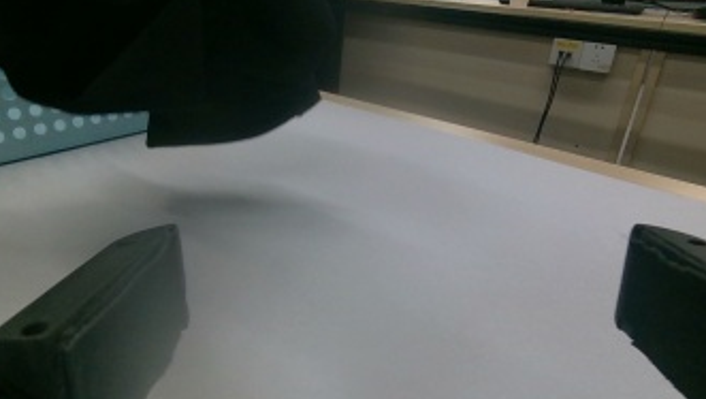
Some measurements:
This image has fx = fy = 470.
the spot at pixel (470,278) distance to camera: 10.4 inches.
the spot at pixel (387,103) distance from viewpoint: 70.8 inches.
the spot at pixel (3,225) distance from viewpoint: 11.6 inches.
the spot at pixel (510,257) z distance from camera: 11.2 inches.
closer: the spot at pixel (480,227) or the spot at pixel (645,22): The spot at pixel (480,227).
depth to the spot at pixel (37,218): 12.0 inches.
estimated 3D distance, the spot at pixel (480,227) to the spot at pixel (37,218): 11.6 inches.
